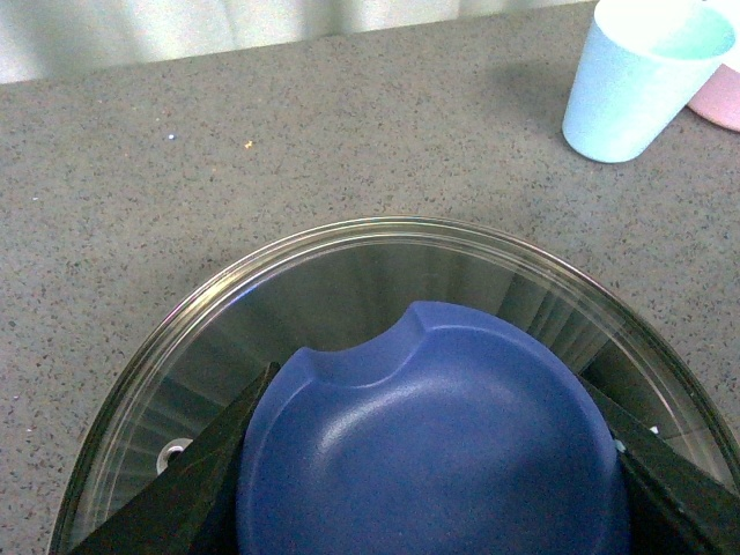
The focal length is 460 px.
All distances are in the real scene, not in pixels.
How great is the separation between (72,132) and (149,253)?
13.6cm

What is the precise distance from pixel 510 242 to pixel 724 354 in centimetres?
16.4

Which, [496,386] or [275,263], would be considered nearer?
[496,386]

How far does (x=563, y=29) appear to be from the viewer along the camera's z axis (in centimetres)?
39.9

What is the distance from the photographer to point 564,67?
0.367 metres

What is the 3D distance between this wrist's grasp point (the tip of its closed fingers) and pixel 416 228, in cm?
6.7

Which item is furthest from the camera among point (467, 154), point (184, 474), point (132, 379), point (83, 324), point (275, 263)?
point (467, 154)

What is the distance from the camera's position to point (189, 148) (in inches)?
12.33

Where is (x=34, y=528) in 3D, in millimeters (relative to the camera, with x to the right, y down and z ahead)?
(-138, 101, 188)

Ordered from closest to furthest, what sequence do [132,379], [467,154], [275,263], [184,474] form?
[184,474], [132,379], [275,263], [467,154]

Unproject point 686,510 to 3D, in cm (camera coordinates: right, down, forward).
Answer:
(4.3, 3.0, 6.1)

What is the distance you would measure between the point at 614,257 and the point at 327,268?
19.4 centimetres

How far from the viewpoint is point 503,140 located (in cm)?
31.8

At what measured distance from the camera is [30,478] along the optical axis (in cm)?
20.0

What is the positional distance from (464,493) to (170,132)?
0.323m

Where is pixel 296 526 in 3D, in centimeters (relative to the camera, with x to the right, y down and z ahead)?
(-1.1, 3.8, 7.1)

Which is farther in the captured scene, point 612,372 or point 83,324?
point 83,324

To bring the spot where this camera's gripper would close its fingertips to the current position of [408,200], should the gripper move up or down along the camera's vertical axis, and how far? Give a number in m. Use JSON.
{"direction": "up", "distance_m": 0.073}

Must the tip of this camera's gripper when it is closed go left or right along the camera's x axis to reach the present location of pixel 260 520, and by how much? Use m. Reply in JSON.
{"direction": "left", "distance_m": 0.025}

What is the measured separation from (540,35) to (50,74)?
15.88 inches

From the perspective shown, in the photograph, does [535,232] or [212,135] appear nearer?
[535,232]

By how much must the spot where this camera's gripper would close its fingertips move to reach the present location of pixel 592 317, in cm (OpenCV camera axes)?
(5.9, -1.1, 3.9)

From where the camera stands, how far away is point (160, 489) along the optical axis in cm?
6.4

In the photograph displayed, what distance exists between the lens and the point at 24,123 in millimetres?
328

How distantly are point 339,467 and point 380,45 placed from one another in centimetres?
38.2

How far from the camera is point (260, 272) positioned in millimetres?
144

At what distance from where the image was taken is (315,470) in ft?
0.250
